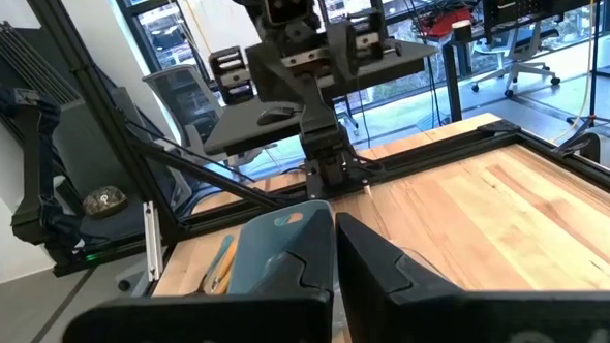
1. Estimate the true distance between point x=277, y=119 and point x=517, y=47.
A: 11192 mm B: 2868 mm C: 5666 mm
B
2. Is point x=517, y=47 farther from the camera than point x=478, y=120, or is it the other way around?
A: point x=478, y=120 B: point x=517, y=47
B
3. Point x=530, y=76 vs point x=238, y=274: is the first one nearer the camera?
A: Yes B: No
B
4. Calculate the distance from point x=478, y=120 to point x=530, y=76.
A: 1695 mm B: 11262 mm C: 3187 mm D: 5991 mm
C
